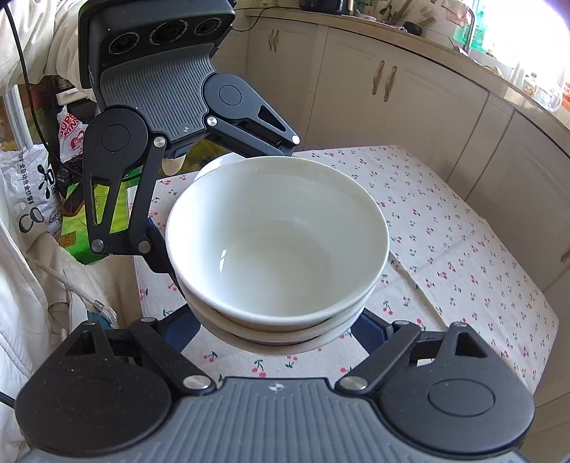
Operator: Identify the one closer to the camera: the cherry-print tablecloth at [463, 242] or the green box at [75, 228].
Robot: cherry-print tablecloth
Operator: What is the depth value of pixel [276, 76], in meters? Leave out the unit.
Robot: 1.33
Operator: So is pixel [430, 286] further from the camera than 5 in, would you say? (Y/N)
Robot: Y
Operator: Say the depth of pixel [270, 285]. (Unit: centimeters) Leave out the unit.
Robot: 14
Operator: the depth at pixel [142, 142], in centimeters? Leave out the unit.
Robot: 14
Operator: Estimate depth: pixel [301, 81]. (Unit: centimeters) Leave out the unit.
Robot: 116
